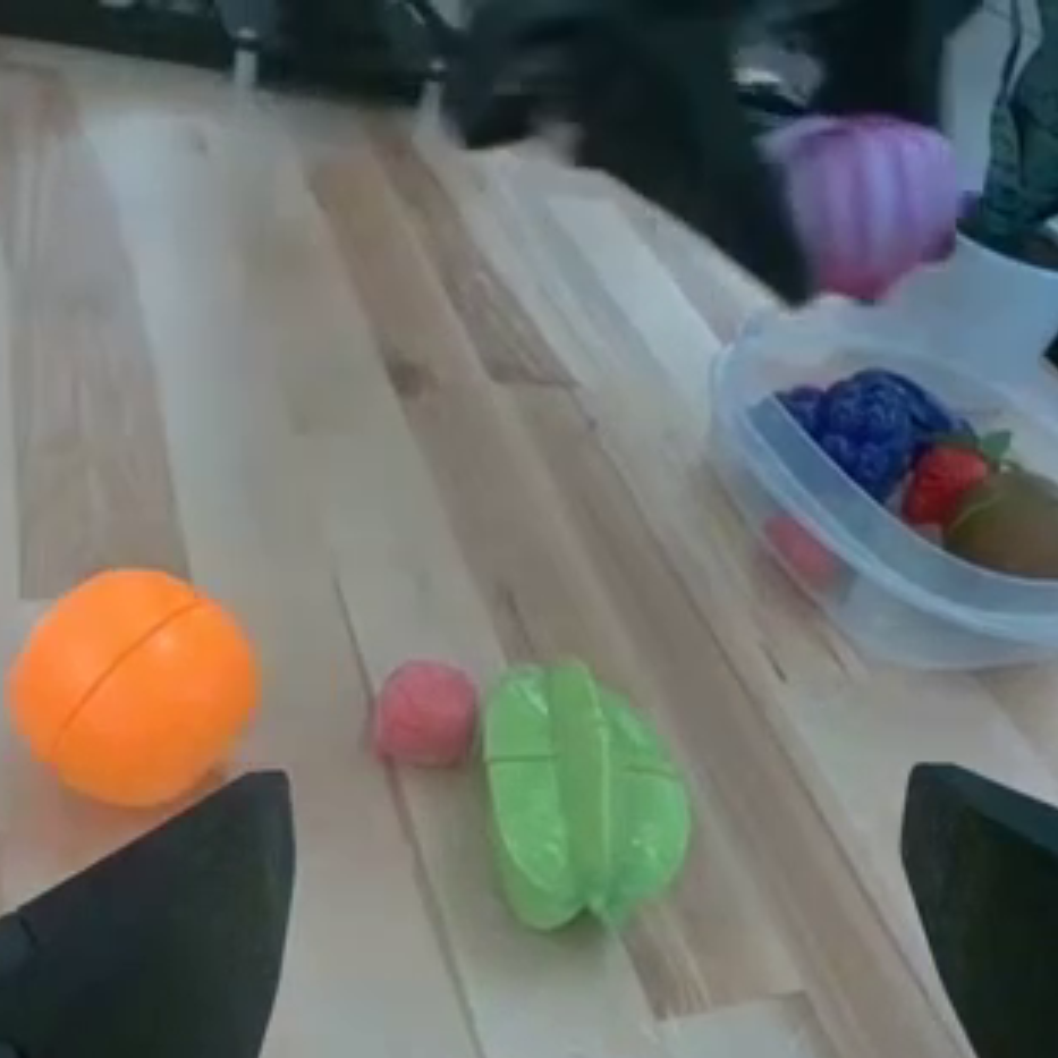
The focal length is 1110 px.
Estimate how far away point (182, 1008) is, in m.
0.078
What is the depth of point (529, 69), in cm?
28.3
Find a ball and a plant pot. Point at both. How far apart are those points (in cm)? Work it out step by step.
Ball: at (134, 675), depth ≈ 23.2 cm
Plant pot: at (981, 307), depth ≈ 50.4 cm
Difference across the image ≈ 33.6 cm
Depth difference = 50.4 − 23.2 = 27.2 cm
Total distance = √(difference across the image² + depth difference²) = √(33.6² + 27.2²) = 43.2 cm
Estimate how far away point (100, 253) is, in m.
0.431
